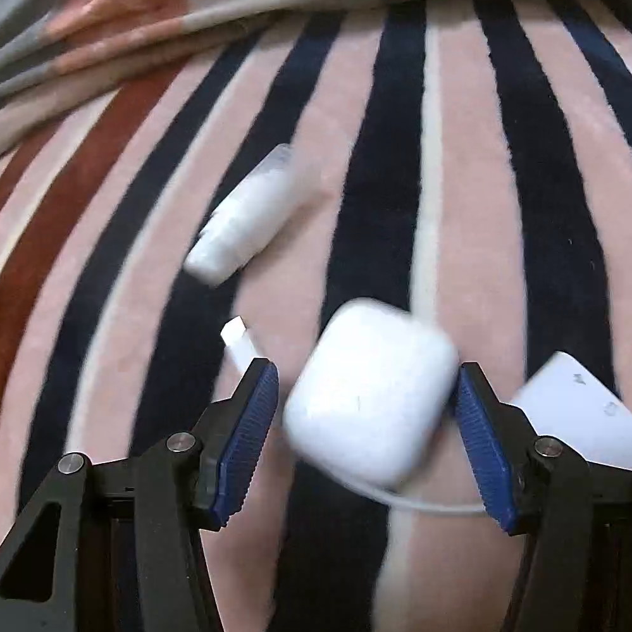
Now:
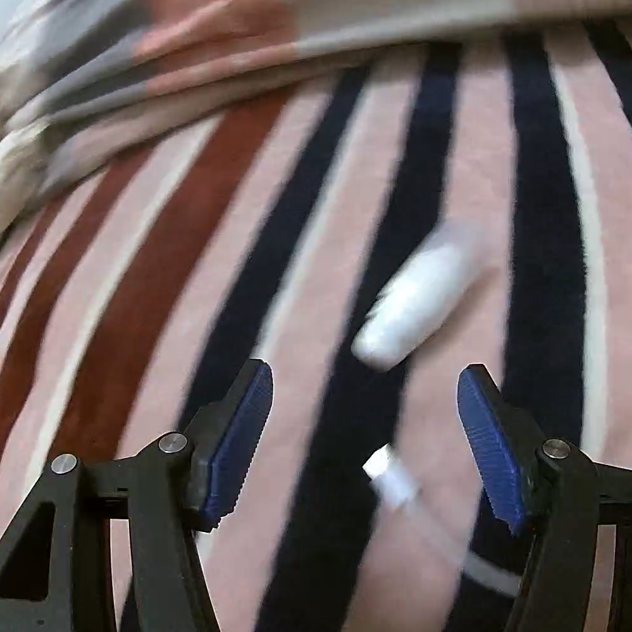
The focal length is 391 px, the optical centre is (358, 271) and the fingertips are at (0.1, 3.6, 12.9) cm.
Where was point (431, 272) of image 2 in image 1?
[257, 194]
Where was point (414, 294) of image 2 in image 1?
[240, 212]
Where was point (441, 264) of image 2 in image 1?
[267, 187]
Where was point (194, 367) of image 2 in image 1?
[66, 305]
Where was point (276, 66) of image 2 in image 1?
[170, 39]
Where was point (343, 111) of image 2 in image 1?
[222, 76]
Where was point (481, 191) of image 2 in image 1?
[327, 130]
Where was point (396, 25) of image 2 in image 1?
out of view
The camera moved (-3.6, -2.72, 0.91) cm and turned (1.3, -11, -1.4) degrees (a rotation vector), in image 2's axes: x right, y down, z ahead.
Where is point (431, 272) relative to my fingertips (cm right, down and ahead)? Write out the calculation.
In image 1: (257, 194)
Lens distortion: small
Corrected for the turn = (257, 194) rotated by (-1.3, 11, 1.4) degrees = (336, 204)
Disparity in x = 336 − 431 = -95 px
Pixels from centre = 336 − 358 = -22 px
Depth = (focal length × move right − pixels from centre × move ahead) / disparity = (391 × (-3.6) − (-22) × 0.91) / (-95) = (-1407.6 − (-20.02)) / (-95) = -1387.58 / (-95) = 14.6 cm
Right of the camera = (x − centre x) × depth / focal length = (431 − 358) × 14.6 / 391 = 2.7 cm
Down from the camera = (y − centre y) × depth / focal length = (272 − 271) × 14.6 / 391 = 0.0 cm
From the fingertips = (right, down, depth) − fingertips = (2.7, 0.0, 14.6) − (0.1, 3.6, 12.9) = (2.6, -3.6, 1.7) cm
Would closing now pinch that exact spot? no
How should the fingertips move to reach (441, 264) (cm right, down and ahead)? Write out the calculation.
In image 1: (267, 187)
Lens distortion: small
Corrected for the turn = (267, 187) rotated by (-1.3, 11, 1.4) degrees = (346, 197)
Disparity in x = 346 − 441 = -95 px
Pixels from centre = 346 − 358 = -12 px
Depth = (focal length × move right − pixels from centre × move ahead) / disparity = (391 × (-3.6) − (-12) × 0.91) / (-95) = (-1407.6 − (-10.92)) / (-95) = -1396.68 / (-95) = 14.7 cm
Right of the camera = (x − centre x) × depth / focal length = (441 − 358) × 14.7 / 391 = 3.1 cm
Down from the camera = (y − centre y) × depth / focal length = (264 − 271) × 14.7 / 391 = -0.3 cm
From the fingertips = (right, down, depth) − fingertips = (3.1, -0.3, 14.7) − (0.1, 3.6, 12.9) = (3.0, -3.9, 1.8) cm
Would closing now pinch that exact spot? no
